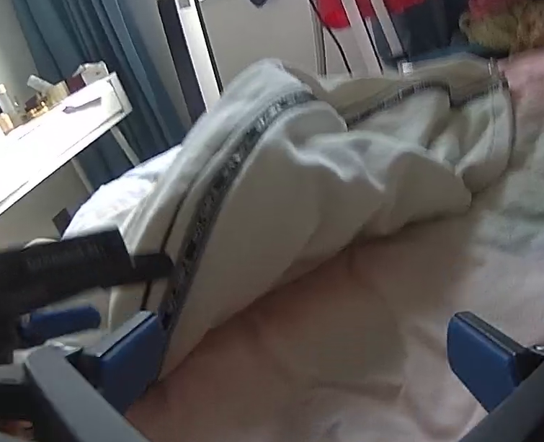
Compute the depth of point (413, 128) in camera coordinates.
Roughly 504 millimeters
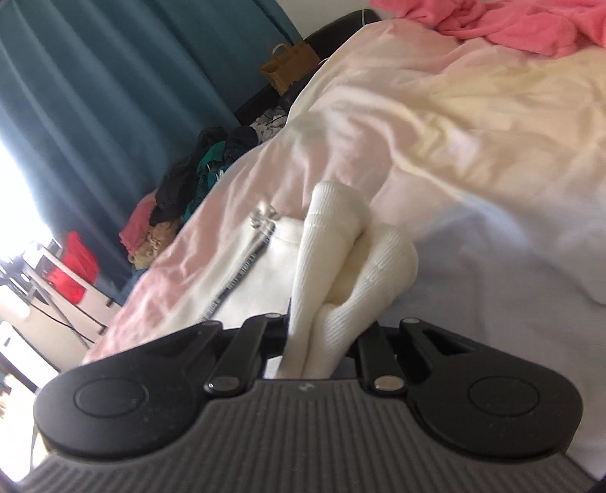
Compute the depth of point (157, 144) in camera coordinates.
Roughly 1263 millimeters
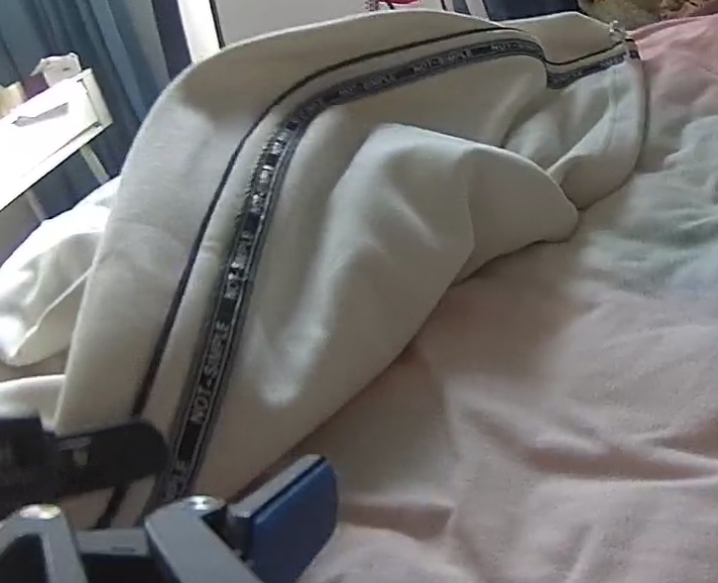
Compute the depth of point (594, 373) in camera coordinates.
Roughly 253 millimeters
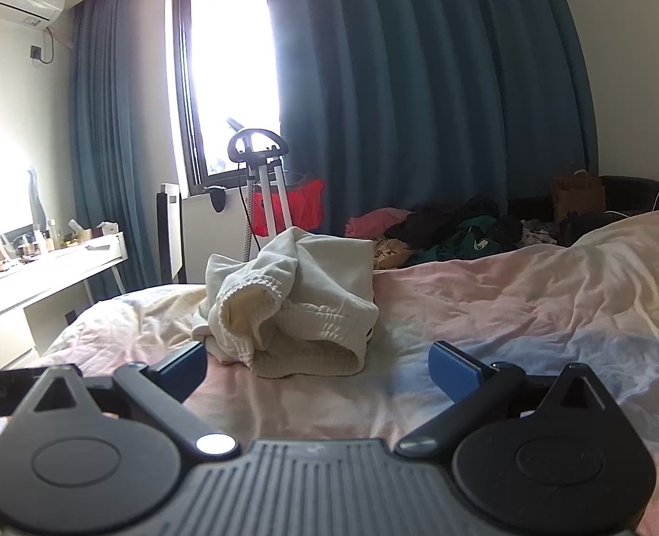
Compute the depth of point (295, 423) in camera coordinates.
Roughly 326 millimeters
